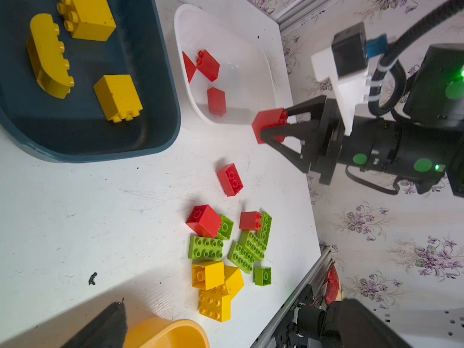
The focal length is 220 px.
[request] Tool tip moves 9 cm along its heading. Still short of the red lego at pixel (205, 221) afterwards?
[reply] Yes
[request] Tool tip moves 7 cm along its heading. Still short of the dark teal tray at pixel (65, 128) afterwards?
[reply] Yes
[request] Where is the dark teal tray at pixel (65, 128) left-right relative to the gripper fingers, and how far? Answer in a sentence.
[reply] The lateral move that lines the hand up with the dark teal tray at pixel (65, 128) is 7.1 in left.
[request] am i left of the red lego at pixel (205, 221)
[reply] No
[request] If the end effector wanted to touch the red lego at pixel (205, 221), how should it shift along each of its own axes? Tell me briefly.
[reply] Go 1.8 in left, 4.1 in down and 8.3 in forward.
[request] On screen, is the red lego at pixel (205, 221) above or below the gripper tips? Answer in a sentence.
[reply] The red lego at pixel (205, 221) appears above the gripper tips in the camera image.
